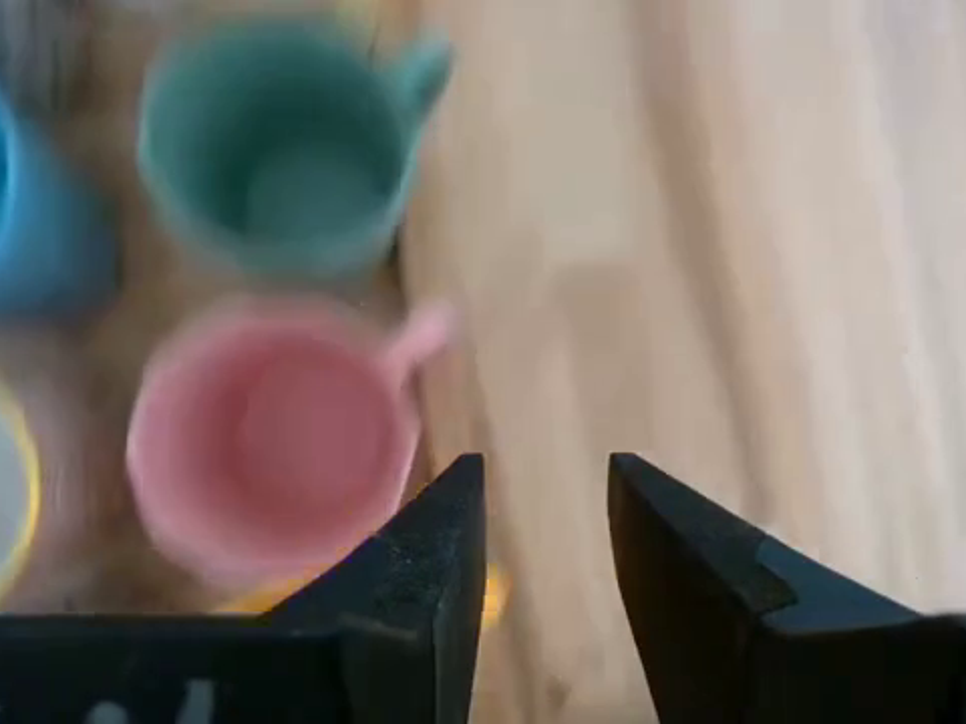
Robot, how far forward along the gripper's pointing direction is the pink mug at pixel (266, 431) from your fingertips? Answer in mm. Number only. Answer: 167
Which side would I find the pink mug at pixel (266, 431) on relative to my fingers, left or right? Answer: left
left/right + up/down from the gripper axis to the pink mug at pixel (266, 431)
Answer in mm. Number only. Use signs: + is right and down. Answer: -112, 74
